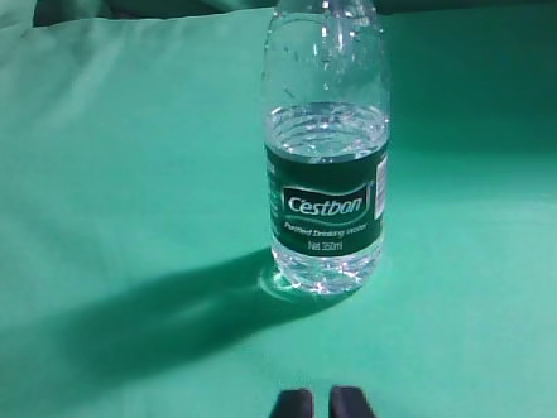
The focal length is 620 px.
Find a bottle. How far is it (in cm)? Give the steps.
Pixel: (327, 75)
Edge pixels: (265, 142), (387, 142)
Apparent size = 387 - 265 = 122 px
Real size ≈ 5.4 cm
Depth = focal length × real size / apparent size = 620 × 5.4 / 122 = 27.4 cm
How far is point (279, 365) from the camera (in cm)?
28.6
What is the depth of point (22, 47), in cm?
59.0
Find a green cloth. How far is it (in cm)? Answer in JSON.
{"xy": [102, 355], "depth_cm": 29.6}
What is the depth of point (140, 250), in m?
0.352
